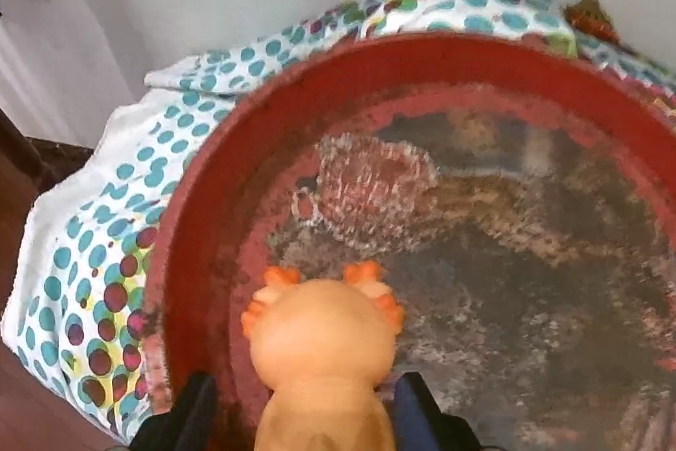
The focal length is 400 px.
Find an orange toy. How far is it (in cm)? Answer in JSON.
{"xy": [319, 338], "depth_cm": 12.8}
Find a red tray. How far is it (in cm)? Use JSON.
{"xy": [569, 267], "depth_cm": 16.9}
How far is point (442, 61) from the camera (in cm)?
22.2
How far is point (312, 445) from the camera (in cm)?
10.3
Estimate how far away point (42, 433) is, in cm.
75.0
